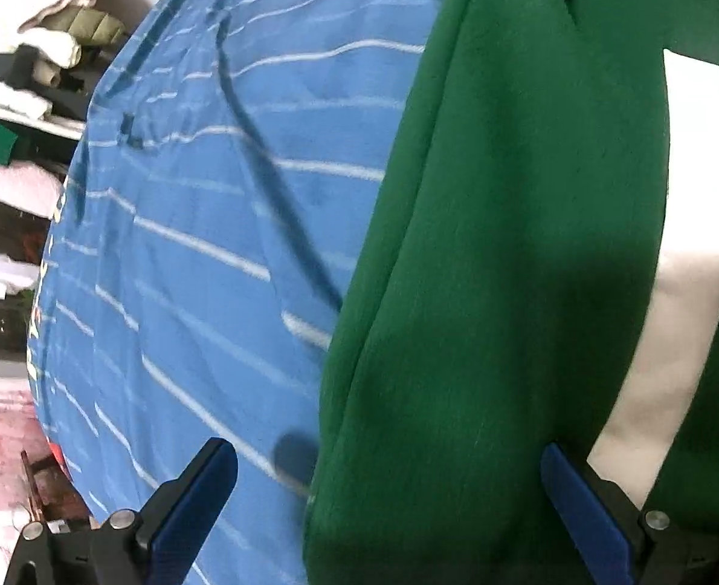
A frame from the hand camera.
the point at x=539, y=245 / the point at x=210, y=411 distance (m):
0.147
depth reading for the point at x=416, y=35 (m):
0.139
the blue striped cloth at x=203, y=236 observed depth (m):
0.184
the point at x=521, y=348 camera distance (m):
0.093
